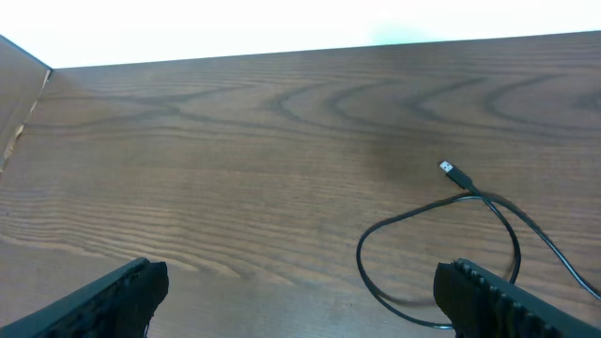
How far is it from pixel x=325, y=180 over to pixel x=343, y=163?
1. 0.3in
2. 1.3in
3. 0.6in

2.

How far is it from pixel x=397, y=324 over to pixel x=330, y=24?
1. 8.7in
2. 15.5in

2.

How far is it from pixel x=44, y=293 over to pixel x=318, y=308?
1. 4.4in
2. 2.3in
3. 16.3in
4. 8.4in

3.

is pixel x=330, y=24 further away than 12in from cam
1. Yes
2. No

1.

